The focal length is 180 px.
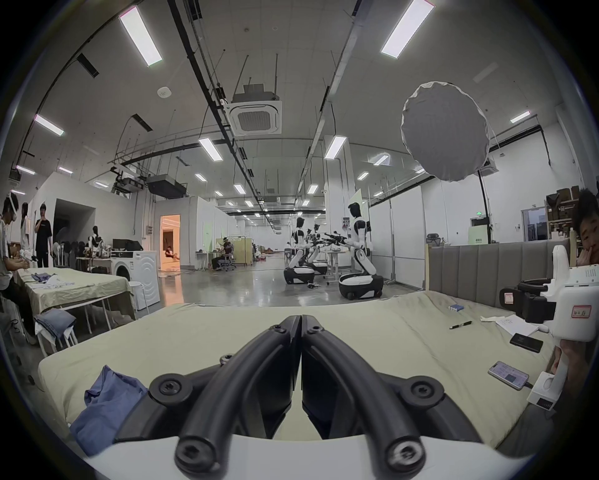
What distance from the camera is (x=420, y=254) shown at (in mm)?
2571

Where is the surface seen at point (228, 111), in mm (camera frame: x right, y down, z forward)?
(-1278, -2309, 2451)

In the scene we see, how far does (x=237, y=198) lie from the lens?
8.150 metres

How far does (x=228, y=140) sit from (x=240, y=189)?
12.629 ft

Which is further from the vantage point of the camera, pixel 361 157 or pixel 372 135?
pixel 361 157

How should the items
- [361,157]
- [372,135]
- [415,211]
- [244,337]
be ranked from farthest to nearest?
1. [361,157]
2. [372,135]
3. [415,211]
4. [244,337]

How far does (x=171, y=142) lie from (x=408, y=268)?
8.415m

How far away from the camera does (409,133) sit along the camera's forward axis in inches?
46.89

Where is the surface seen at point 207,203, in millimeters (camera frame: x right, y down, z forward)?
(-4196, -1695, 7275)

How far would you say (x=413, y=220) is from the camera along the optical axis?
8.916ft

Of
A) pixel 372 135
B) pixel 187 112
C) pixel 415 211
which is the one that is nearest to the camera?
pixel 415 211

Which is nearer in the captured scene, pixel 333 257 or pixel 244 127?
pixel 244 127

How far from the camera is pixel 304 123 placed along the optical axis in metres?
5.428

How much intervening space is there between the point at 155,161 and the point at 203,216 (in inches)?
134.99

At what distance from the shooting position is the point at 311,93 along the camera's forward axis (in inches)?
156.52

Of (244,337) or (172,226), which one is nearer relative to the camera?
(244,337)

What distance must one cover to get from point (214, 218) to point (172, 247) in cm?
238.6

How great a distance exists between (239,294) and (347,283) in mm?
2098

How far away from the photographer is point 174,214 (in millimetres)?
6307

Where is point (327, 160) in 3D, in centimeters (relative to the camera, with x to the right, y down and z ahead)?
(108.9, -316.0, 650.6)

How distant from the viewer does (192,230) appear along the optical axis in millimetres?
6398

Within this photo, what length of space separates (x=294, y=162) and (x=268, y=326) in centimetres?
798.1

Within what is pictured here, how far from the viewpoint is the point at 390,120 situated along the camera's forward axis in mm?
4784
